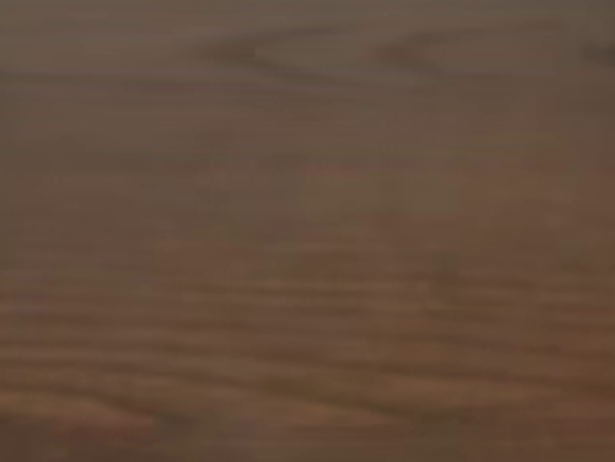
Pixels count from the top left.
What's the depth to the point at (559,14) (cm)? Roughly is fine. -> 54
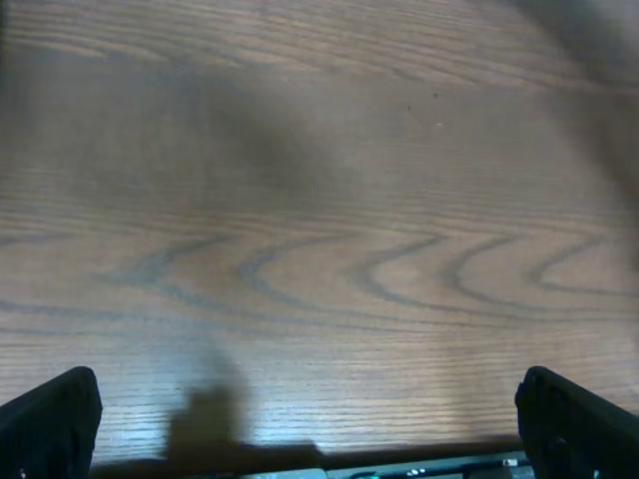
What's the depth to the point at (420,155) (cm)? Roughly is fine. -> 47
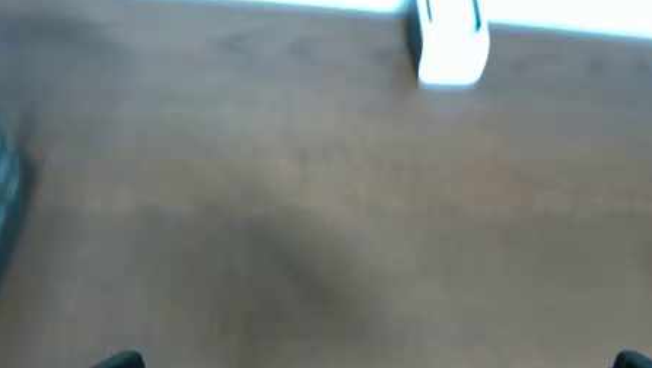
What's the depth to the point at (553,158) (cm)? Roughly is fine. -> 57
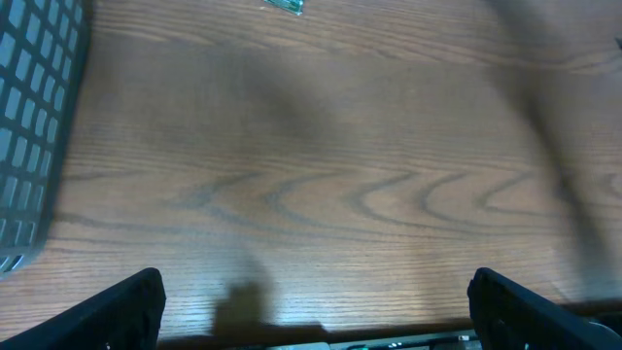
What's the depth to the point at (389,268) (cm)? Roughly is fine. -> 42
